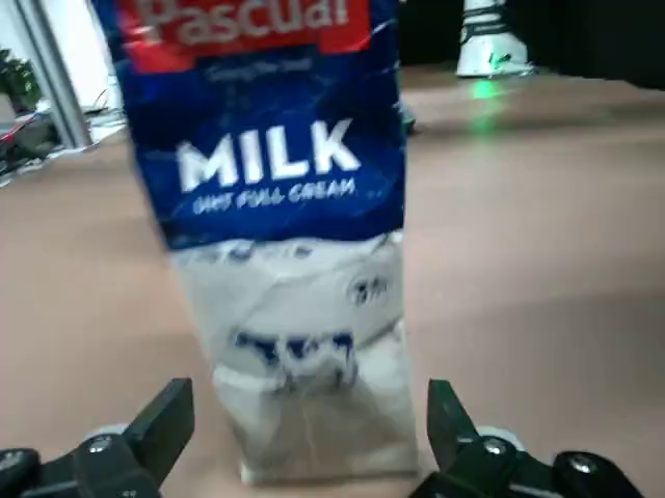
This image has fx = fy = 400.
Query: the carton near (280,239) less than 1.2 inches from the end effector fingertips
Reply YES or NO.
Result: NO.
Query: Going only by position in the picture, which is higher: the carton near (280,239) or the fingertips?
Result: The carton near (280,239).
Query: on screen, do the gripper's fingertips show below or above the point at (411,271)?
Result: Below.
